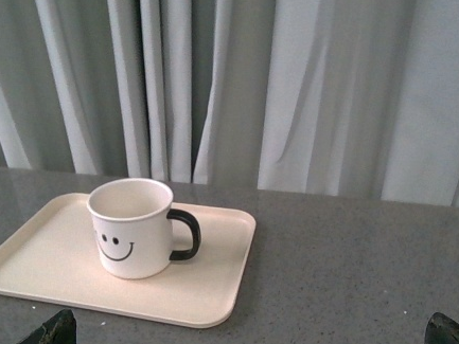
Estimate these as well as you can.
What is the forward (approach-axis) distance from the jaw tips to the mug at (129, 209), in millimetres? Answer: 373 mm
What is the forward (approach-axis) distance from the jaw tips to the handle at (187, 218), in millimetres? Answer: 331 mm
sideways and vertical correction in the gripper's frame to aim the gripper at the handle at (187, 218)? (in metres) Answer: left by 0.04 m; down by 0.15 m
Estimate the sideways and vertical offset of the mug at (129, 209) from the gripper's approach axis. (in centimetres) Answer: left by 11 cm; down by 16 cm
